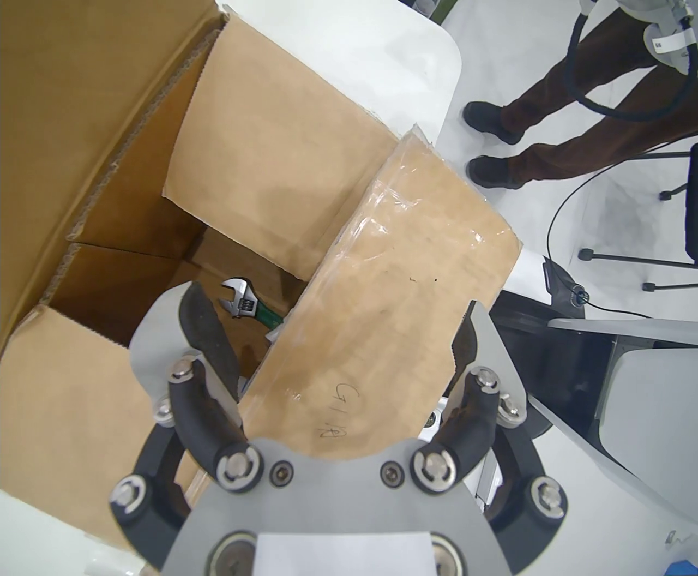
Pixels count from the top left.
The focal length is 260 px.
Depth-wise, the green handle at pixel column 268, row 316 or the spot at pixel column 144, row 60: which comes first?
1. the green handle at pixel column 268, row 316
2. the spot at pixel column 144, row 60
2
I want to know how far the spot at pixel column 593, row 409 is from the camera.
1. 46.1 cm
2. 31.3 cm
1
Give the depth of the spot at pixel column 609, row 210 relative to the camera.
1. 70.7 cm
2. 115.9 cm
2
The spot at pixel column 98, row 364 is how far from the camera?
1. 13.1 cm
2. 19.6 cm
1
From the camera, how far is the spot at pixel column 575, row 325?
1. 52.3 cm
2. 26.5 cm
1
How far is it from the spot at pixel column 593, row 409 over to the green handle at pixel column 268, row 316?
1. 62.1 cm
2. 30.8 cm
1
